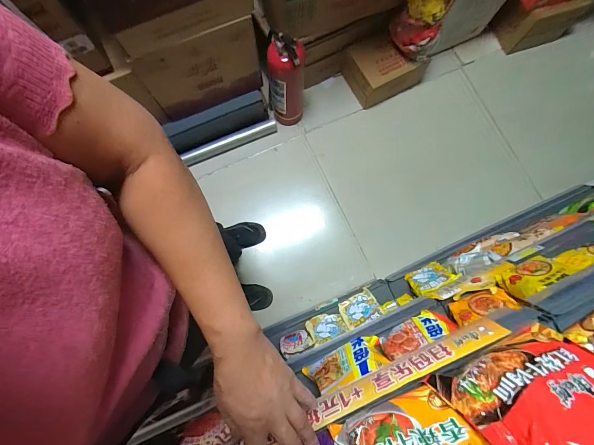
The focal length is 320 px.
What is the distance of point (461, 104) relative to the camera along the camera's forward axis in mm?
1555

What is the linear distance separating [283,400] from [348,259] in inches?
43.30

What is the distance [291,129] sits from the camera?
1468 mm

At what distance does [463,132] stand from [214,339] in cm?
157.4

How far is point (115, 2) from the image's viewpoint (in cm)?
82.6

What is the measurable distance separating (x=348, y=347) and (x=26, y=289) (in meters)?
0.620

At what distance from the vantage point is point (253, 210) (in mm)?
1515

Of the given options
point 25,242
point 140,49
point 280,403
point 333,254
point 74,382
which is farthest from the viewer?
point 333,254

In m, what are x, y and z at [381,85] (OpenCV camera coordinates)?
(0.364, -0.589, 1.376)

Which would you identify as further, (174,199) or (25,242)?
(174,199)

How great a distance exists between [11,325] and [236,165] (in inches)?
53.02

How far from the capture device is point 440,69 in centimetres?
152.1

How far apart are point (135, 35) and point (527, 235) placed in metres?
1.287

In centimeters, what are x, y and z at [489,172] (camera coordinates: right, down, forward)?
(89.9, -23.2, 149.7)

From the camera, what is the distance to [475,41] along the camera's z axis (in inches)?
60.16

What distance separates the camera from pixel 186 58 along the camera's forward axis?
1.016 metres

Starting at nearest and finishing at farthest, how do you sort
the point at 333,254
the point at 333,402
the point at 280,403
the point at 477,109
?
the point at 280,403, the point at 333,402, the point at 333,254, the point at 477,109

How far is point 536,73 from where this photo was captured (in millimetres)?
1596

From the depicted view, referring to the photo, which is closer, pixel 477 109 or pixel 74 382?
pixel 74 382

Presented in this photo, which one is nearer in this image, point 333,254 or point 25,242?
point 25,242

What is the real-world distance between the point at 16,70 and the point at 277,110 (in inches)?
49.93

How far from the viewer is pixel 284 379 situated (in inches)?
14.11

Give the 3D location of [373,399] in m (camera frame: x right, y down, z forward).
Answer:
(0.097, 0.223, 0.405)
